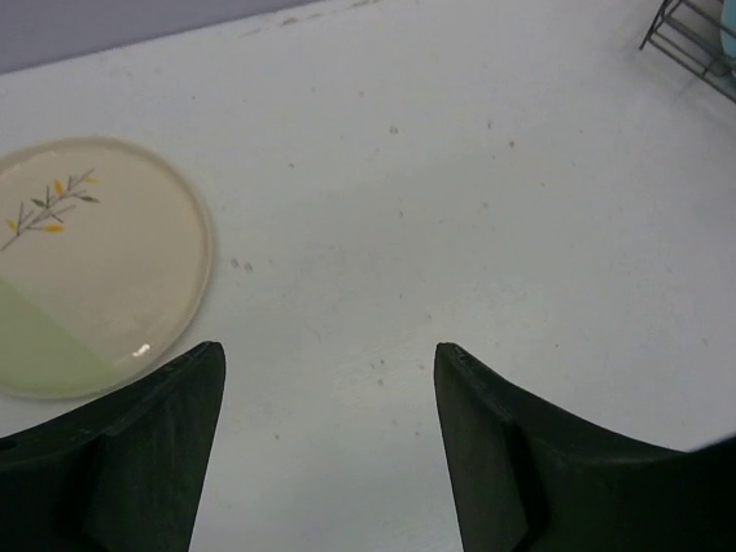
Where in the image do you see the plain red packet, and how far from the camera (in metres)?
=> The camera can't see the plain red packet from here.
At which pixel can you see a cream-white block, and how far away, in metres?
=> There isn't a cream-white block in this view.
Give the pixel coordinates of a light-green segment.
=> x=9, y=331
